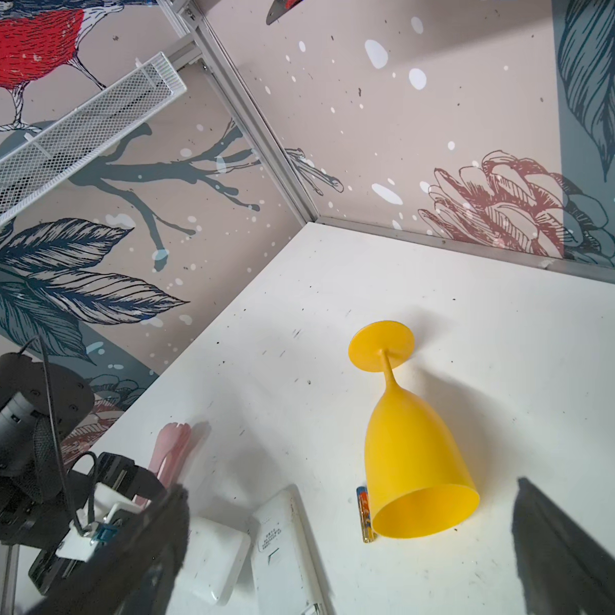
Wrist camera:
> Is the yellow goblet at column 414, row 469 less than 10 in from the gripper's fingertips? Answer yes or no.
Yes
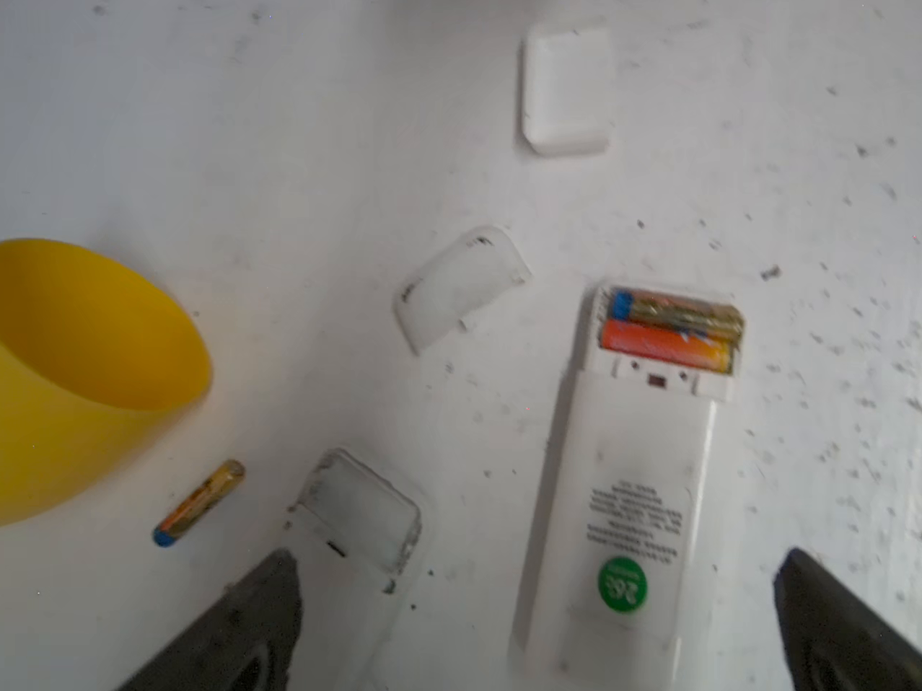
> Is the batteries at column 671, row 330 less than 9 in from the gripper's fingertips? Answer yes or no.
Yes
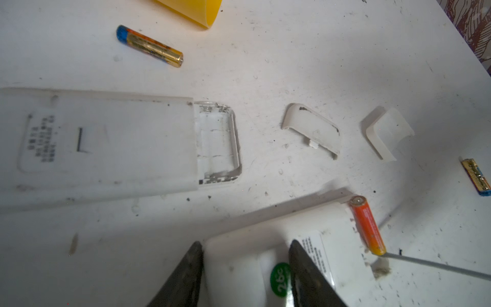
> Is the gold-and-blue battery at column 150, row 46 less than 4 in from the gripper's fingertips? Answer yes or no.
No
